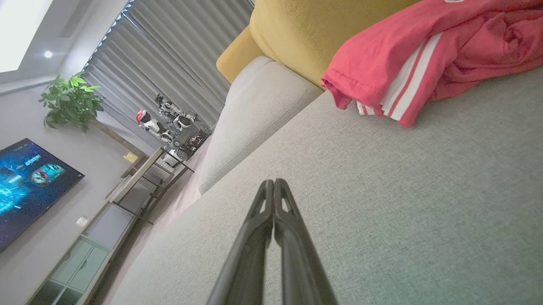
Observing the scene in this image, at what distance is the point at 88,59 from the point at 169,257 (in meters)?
4.26

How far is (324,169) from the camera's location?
0.25 m

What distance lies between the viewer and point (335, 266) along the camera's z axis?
0.570 ft

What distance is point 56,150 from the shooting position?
2464mm

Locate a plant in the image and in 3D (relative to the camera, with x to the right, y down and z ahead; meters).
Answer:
(70,100), at (-2.722, -0.937, 2.710)

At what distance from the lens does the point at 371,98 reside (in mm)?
201

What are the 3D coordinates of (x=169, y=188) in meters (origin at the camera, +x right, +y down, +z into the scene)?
(-1.385, 0.262, 2.828)

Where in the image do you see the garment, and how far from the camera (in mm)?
(424, 55), 181 mm

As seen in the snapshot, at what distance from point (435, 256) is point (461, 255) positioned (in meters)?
0.01

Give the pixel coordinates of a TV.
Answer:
[25, 181]

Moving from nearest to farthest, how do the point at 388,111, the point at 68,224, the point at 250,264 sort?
the point at 250,264
the point at 388,111
the point at 68,224

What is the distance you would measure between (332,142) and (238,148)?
1.549 feet

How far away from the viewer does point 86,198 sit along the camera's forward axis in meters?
2.40

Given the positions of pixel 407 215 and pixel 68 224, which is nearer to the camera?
pixel 407 215

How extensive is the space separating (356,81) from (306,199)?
13.9 centimetres

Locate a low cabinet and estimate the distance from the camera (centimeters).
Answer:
[84, 253], 188.0 centimeters

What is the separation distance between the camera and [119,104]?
11.744ft

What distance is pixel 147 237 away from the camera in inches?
82.06

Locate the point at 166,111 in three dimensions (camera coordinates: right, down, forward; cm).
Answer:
(-174.3, -95.5, 342.4)

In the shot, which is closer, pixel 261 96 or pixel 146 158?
pixel 261 96

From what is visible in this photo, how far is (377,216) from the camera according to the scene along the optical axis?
175 mm
